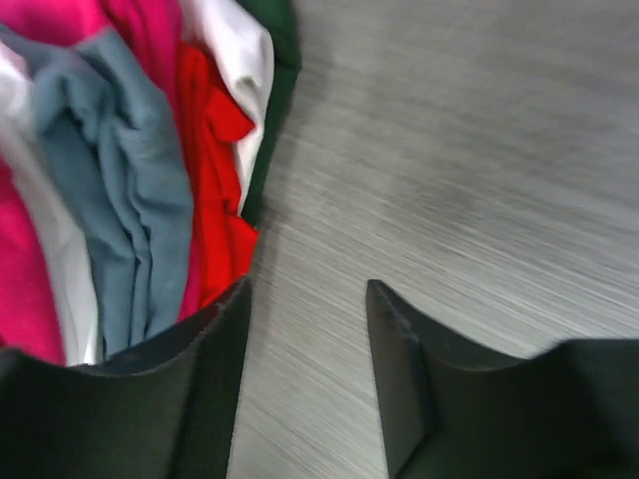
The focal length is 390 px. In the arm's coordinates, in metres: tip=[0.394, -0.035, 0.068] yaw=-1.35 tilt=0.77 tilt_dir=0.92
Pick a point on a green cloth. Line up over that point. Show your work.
Green cloth: pixel (276, 15)
Going straight down, the gripper lands at: (371, 248)
Offset right in the image ≈ -0.045 m
Offset up in the image ≈ 0.105 m
Image right, in the arm's axes = (cos(yaw), sin(yaw)) = (cos(-1.35), sin(-1.35)) = (0.219, -0.976)
Image up, in the arm's axes = (-sin(yaw), cos(yaw)) = (0.976, 0.219)
Move = offset right × image right + offset up × image up = -0.045 × (0.219, -0.976) + 0.105 × (0.976, 0.219) = (0.093, 0.067) m
New position = tip + move = (0.394, -0.035) + (0.093, 0.067) = (0.487, 0.032) m
Distance to move = √(0.093² + 0.067²) = 0.115 m
Lined up to begin with (within 0.02 m)? 0.115 ≥ 0.02, so no
